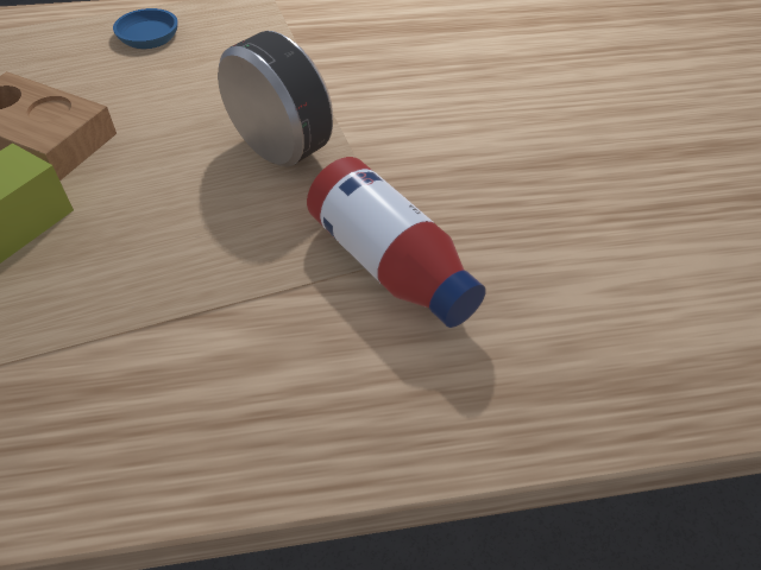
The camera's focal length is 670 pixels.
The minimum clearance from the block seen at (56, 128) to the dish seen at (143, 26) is 0.09 meters.
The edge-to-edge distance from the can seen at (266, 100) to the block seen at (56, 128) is 0.08 meters.
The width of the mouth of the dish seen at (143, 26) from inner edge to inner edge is 0.05 meters.
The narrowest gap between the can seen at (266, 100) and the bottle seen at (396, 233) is 0.04 meters.
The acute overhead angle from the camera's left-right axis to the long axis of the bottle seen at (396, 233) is 52 deg.
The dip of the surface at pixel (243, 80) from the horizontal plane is 90 deg.
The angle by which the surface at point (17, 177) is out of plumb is 90 deg.
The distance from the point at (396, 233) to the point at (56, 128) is 0.26 meters.
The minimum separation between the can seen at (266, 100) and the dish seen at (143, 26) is 0.13 meters.
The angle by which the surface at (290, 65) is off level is 31 deg.
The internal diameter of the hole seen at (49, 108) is 0.03 meters.
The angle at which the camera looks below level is 50 deg.
